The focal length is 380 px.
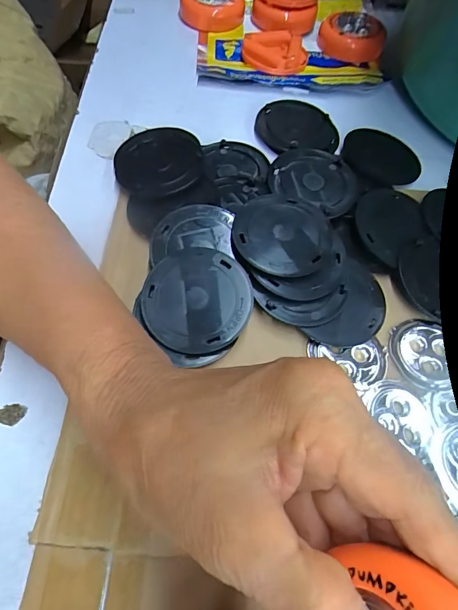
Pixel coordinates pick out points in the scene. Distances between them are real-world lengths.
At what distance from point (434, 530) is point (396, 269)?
178 millimetres

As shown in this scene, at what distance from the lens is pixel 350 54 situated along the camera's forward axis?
0.397 metres

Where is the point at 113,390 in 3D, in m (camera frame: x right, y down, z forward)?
(-0.043, 0.032, 0.144)

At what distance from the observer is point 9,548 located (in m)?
0.184

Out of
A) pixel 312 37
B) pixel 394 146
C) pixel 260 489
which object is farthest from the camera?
pixel 312 37

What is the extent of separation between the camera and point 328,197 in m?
0.280

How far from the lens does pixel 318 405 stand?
4.72 inches

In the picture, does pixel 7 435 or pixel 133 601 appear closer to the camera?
pixel 133 601

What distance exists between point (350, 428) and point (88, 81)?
378 mm

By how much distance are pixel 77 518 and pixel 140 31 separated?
448 millimetres

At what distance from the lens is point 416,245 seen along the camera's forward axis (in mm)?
268

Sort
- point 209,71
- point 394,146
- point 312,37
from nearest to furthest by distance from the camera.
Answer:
point 394,146 < point 209,71 < point 312,37

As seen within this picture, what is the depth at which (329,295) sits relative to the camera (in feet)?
0.801

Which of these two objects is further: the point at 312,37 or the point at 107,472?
the point at 312,37

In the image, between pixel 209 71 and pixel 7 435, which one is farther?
pixel 209 71

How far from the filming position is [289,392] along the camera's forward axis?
0.402 feet

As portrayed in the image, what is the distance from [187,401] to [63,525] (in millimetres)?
117

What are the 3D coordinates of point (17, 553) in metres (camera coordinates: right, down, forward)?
(-0.101, 0.119, 0.184)

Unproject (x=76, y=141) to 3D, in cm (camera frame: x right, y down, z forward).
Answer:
(-12.4, -13.3, 31.1)

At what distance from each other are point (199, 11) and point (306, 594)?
480 millimetres

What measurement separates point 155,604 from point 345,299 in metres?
0.192

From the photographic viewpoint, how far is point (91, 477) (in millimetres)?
198

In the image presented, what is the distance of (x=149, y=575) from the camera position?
0.596 ft
